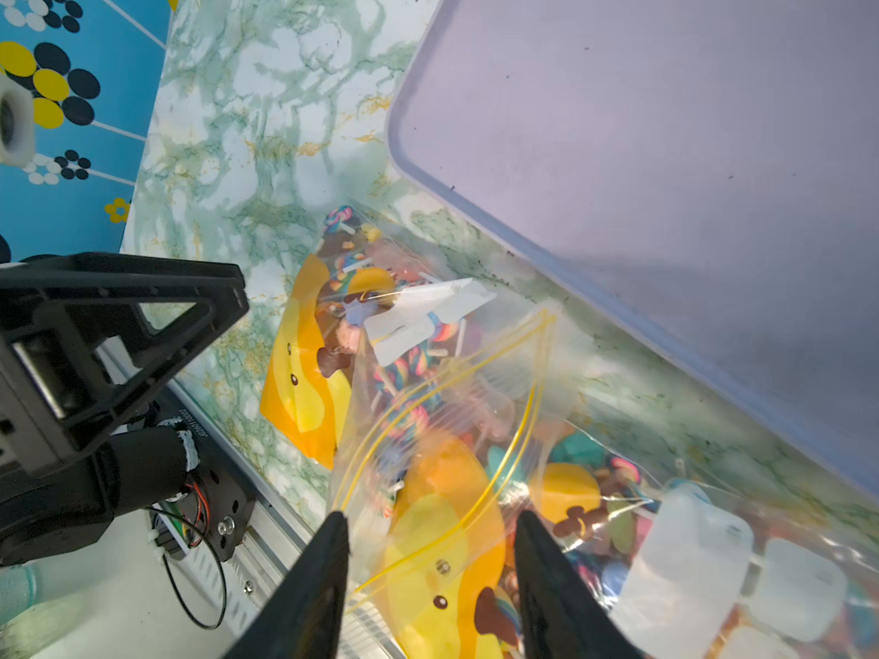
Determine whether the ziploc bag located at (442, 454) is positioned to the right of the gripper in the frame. Yes
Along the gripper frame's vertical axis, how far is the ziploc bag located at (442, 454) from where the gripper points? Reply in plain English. It's 5.1 centimeters down in the gripper's frame.
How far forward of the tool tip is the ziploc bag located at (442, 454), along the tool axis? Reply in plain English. Approx. 7.7 centimeters.
